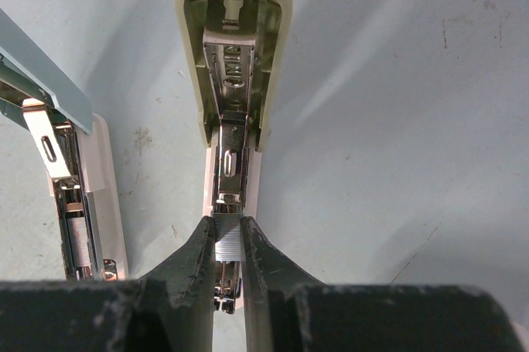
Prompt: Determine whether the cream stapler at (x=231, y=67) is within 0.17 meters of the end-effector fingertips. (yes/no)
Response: Yes.

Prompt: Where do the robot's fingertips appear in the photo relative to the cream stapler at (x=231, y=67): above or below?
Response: Below.

